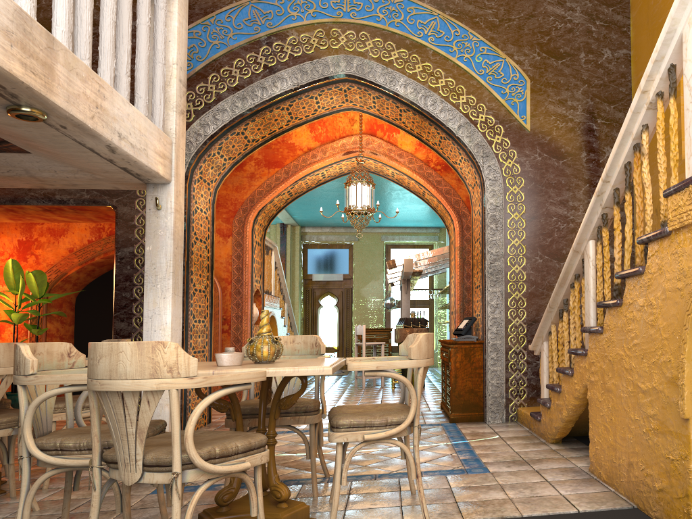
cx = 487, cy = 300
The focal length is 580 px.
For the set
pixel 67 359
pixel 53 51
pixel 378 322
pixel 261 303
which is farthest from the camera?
pixel 378 322

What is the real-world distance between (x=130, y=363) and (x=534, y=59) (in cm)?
656

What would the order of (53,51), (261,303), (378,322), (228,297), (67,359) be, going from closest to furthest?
(53,51) → (67,359) → (228,297) → (261,303) → (378,322)

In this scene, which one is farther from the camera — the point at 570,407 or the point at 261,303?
the point at 261,303

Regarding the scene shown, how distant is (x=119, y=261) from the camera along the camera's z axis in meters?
6.70

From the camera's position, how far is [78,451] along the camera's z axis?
9.78 feet

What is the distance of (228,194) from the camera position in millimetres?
9976

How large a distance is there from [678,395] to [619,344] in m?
0.88

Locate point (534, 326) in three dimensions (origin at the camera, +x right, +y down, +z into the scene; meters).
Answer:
(0.65, 0.34, 7.46)

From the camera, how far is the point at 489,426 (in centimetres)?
705

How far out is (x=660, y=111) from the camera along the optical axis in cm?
365

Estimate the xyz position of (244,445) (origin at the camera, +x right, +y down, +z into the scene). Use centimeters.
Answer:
(-117, 71, 283)

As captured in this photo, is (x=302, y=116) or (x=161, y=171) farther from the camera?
(x=302, y=116)

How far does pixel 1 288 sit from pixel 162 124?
7115 mm

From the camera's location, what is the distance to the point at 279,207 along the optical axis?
10.9m

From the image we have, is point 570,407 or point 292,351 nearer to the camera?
point 292,351

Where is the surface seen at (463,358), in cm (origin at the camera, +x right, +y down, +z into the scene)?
(-25, 74, 737)

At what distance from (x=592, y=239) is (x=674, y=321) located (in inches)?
66.8

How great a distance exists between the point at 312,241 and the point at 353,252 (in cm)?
129

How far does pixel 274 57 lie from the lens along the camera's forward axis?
7075mm

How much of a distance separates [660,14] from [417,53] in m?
3.04

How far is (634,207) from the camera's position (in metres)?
7.75

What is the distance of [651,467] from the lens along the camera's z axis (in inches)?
141
